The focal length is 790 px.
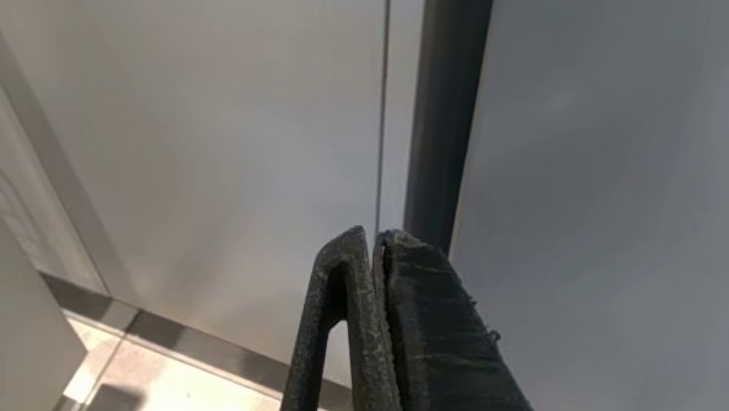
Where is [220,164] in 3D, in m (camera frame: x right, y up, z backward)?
(-0.106, 0.029, -0.574)

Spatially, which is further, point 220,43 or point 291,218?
point 291,218

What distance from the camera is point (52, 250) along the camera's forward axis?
82.9 centimetres

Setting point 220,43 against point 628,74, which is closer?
point 628,74

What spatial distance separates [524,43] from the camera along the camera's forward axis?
0.30 m

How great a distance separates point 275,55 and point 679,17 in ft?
0.82

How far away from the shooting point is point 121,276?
80.9 cm

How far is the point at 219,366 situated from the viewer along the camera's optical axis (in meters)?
0.93

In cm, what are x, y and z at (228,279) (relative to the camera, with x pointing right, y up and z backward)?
(-12.6, -6.8, -71.0)

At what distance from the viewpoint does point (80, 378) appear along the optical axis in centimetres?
90.5

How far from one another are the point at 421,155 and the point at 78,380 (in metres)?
0.61

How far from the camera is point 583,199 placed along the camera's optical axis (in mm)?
344

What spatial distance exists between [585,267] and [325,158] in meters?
0.20

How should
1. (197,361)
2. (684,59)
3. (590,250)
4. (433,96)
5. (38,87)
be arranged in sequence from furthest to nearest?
(197,361) > (38,87) > (433,96) > (590,250) > (684,59)

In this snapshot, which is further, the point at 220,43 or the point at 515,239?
the point at 220,43

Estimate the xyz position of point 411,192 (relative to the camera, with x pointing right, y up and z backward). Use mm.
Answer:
(29, 7, -519)

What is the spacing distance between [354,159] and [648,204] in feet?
0.71

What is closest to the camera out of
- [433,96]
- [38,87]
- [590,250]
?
[590,250]

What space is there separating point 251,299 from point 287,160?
226mm

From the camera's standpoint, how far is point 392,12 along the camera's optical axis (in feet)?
1.35

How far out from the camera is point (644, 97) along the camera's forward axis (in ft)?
0.97

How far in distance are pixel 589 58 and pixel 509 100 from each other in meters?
0.04

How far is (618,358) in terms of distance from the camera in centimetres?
42.3
